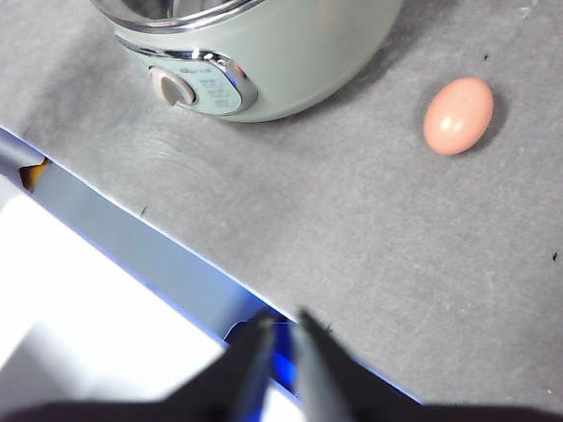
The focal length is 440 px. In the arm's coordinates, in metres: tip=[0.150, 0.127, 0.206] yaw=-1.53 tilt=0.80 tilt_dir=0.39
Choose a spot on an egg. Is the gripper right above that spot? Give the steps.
Egg: at (460, 115)
Where the gripper would land: (374, 366)
Error right in the picture ≈ 0.075 m
Error up in the picture ≈ 0.164 m
Picture right, in the arm's axes = (cos(yaw), sin(yaw)) = (cos(-1.53), sin(-1.53)) = (0.041, -0.999)
Picture up, in the arm's axes = (-sin(yaw), cos(yaw)) = (0.999, 0.041)
Move = error right * picture right + error up * picture up = 0.075 * (0.041, -0.999) + 0.164 * (0.999, 0.041) = (0.167, -0.068) m
New position = tip + move = (0.150, 0.127) + (0.167, -0.068) = (0.317, 0.059) m
Length of the move = sqrt(0.167^2 + (-0.068)^2) = 0.180 m
Lined up (within 0.02 m)? 0.180 >= 0.02, so no
